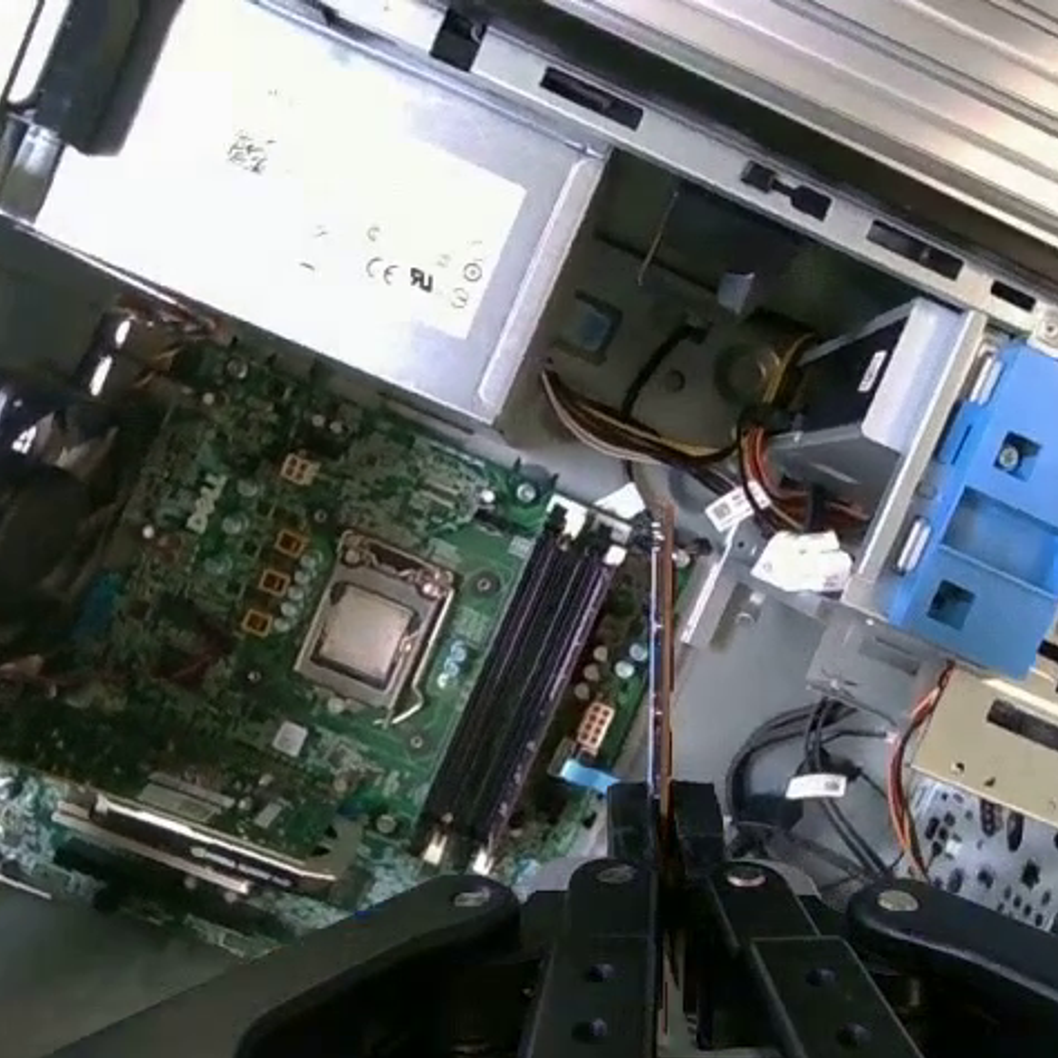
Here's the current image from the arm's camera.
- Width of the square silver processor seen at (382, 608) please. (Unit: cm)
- Approximately 5 centimetres
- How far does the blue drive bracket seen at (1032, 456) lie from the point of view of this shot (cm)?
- Approximately 23 centimetres
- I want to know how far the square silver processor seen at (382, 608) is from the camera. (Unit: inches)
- Approximately 15 inches
